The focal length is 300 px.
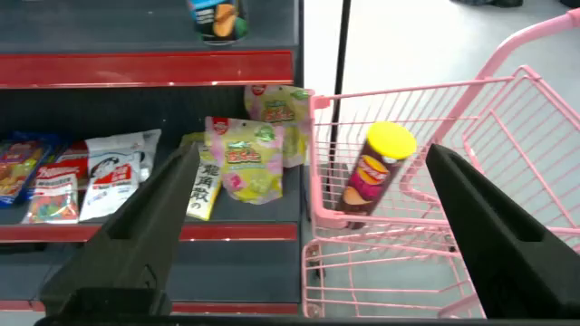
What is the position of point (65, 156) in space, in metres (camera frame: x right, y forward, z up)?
(-0.594, 0.818, 0.020)

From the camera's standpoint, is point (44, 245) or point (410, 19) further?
point (410, 19)

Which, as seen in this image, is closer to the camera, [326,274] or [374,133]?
[374,133]

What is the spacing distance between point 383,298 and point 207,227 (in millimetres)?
693

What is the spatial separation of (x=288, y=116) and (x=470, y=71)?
185.1cm

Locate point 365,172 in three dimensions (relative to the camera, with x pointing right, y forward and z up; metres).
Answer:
(0.121, 0.445, -0.013)

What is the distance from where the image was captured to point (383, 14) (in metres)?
2.574

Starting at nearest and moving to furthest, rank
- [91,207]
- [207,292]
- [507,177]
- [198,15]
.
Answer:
[198,15], [91,207], [207,292], [507,177]

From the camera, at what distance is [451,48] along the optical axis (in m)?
2.201

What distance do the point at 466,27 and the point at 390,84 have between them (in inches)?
44.02

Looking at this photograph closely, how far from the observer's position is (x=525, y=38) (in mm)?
576

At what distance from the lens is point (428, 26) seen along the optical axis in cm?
243.8

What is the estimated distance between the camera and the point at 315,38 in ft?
7.405

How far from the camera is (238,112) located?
802 mm

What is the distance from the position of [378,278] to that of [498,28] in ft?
7.989

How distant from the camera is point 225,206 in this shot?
0.702m

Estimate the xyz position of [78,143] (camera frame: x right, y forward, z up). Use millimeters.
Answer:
(-588, 858, 58)

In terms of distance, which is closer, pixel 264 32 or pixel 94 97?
pixel 264 32

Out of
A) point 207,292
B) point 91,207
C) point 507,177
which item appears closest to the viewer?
point 91,207

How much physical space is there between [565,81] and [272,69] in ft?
7.903

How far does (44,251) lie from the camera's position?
3.498 feet

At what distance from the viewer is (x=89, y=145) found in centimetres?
77.0

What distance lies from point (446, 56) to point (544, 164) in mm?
1035
